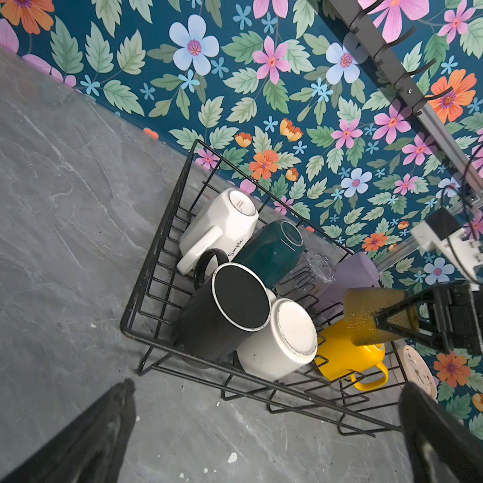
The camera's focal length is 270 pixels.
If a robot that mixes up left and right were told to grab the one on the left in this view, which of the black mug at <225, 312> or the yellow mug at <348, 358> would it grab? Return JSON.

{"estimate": "the yellow mug"}

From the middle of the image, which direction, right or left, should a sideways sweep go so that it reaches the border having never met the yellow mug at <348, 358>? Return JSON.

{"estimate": "left"}

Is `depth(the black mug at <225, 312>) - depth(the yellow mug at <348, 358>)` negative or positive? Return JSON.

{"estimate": "negative"}

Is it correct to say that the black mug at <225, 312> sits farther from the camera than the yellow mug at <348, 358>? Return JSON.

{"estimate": "no"}

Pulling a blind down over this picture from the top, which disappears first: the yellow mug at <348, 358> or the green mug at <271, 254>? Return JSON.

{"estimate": "the green mug"}

